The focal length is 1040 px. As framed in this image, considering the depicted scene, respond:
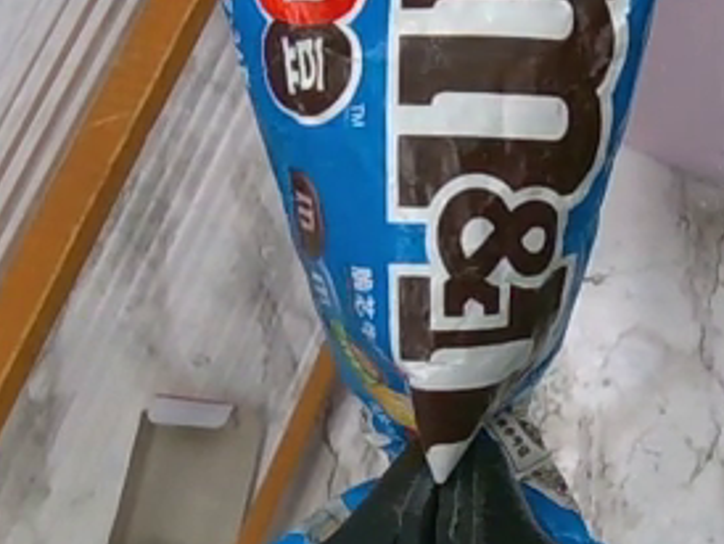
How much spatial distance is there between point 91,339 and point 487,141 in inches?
15.86

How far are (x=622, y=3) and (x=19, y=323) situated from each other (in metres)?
0.24

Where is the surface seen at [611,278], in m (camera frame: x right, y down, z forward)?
(0.107, 0.003, 0.436)

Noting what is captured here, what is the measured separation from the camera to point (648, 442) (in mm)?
409

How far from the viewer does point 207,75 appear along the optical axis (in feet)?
1.72

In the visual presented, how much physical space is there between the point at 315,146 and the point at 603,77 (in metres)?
0.03

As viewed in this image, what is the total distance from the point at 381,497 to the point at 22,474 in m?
0.40

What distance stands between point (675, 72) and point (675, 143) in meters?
0.06

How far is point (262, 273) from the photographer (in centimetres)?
48.0

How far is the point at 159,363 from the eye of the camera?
1.568 feet

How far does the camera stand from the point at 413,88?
0.385ft

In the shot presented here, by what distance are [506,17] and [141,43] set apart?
9.72 inches

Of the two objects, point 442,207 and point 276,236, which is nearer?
point 442,207

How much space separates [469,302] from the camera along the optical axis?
11.8cm

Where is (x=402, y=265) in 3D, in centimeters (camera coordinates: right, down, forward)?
(0.5, -0.1, 11.9)

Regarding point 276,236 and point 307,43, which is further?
point 276,236

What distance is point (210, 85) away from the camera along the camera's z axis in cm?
52.3

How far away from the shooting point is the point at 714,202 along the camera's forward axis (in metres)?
0.44

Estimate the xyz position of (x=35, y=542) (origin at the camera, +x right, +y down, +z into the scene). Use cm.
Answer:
(-14.0, 11.8, 46.4)

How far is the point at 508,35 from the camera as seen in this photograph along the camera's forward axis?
116mm
